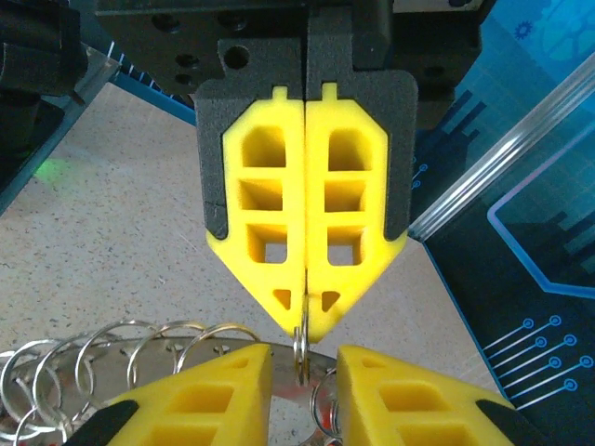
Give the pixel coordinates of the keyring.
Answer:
(300, 346)

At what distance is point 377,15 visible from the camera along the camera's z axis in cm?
8.3

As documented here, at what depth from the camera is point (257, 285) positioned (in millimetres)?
94

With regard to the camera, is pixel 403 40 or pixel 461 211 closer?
pixel 403 40

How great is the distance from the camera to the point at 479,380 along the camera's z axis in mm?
571

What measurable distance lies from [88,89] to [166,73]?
0.484m

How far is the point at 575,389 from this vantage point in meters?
0.543

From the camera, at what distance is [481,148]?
2.562ft

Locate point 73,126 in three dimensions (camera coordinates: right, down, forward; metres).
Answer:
(-0.267, -0.119, 0.428)

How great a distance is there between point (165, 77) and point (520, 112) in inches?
32.22

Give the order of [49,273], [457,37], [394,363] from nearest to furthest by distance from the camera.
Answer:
[394,363] → [457,37] → [49,273]

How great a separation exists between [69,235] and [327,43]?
1.077 feet

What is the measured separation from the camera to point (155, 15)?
0.085 meters

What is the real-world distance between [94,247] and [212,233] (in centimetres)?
29.3

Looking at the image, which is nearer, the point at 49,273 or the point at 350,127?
the point at 350,127

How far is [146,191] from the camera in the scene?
425 mm

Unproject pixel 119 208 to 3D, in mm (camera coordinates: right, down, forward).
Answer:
(-189, -19, 382)

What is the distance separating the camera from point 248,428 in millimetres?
61
